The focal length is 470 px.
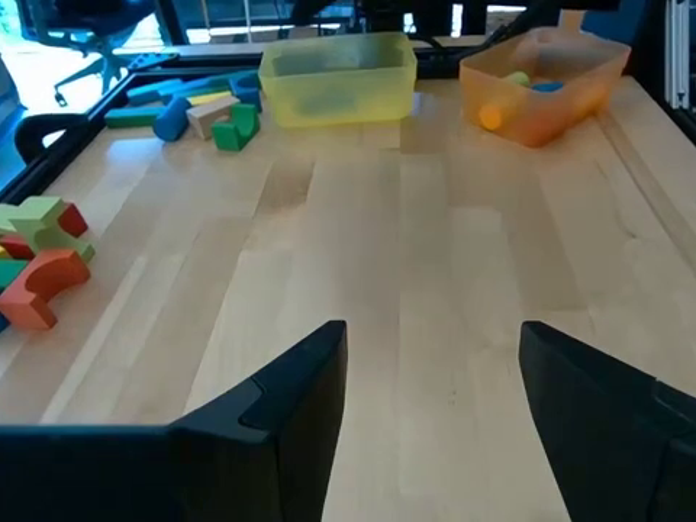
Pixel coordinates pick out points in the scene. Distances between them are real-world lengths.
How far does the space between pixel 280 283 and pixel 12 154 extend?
8.702 ft

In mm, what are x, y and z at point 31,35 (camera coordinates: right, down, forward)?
(-1669, -1192, 2599)

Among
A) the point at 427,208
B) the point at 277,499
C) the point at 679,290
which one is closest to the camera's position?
the point at 277,499

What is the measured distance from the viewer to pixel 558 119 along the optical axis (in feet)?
1.63

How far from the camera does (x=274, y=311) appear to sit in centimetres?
36.7

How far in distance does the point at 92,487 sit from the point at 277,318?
326 mm

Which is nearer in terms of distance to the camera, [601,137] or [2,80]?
[601,137]

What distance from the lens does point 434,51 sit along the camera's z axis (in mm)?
674

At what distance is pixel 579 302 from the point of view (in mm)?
345

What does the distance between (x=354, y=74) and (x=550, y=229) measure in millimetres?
283

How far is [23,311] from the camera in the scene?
0.36m

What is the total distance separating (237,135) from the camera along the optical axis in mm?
544

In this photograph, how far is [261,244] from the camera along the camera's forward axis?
42.6cm

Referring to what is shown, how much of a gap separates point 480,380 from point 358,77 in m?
0.38

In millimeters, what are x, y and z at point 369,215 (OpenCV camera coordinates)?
(21, -43, 443)

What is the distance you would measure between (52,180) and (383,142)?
366mm

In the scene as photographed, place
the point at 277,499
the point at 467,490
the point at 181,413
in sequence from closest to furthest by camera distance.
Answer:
1. the point at 277,499
2. the point at 467,490
3. the point at 181,413

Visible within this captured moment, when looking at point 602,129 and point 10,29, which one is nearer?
point 602,129

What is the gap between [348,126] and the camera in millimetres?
574

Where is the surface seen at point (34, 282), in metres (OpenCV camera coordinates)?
(-0.243, 0.016, 0.380)

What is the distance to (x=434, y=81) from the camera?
0.65 metres

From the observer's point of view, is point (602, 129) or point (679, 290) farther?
point (602, 129)

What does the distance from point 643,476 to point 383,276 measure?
324mm
